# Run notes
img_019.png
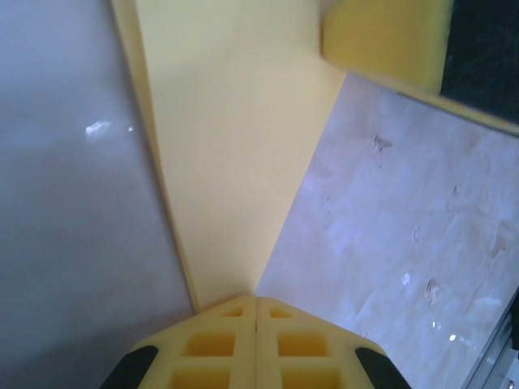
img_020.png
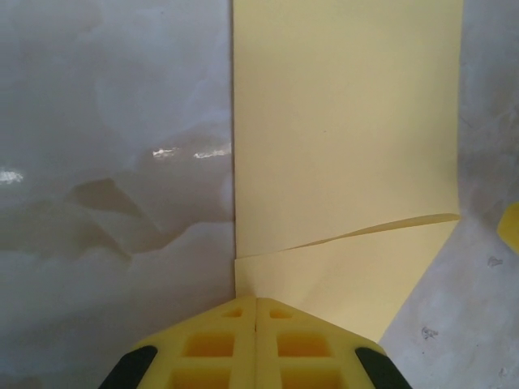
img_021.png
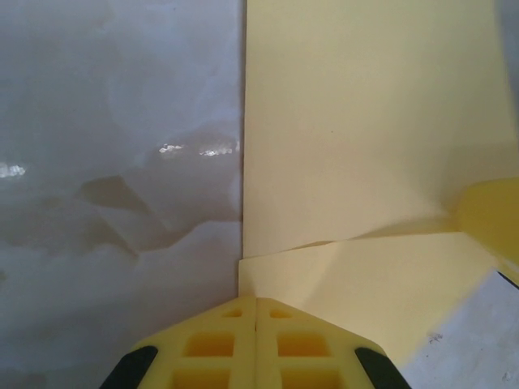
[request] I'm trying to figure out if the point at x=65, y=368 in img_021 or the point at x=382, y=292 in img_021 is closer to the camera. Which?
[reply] The point at x=65, y=368 in img_021 is the nearer one.
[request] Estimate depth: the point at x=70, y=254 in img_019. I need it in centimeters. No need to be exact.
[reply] I'd estimate 6cm.
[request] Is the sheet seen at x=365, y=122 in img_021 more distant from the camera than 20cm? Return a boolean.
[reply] False
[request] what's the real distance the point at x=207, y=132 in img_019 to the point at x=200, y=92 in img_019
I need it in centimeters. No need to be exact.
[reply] Straight line: 1cm.
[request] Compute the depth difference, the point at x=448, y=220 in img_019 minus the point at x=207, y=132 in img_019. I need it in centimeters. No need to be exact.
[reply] It's 10cm farther away.
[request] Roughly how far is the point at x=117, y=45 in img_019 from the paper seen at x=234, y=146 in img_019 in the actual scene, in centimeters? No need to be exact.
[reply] The distance is about 3cm.
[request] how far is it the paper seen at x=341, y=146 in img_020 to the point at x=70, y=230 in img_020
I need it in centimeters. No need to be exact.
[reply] Looks like 8cm.
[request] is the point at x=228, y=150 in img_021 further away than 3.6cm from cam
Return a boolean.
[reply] True
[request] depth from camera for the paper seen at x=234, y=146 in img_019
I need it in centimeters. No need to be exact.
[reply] It's roughly 8cm from the lens.
